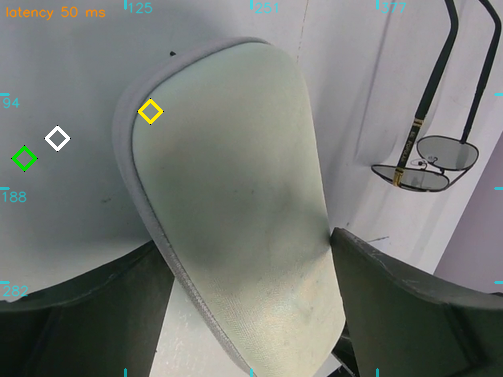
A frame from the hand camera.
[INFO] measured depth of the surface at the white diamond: 10.1 centimeters.
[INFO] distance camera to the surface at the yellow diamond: 8.3 centimeters.
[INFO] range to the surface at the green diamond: 9.7 centimeters.
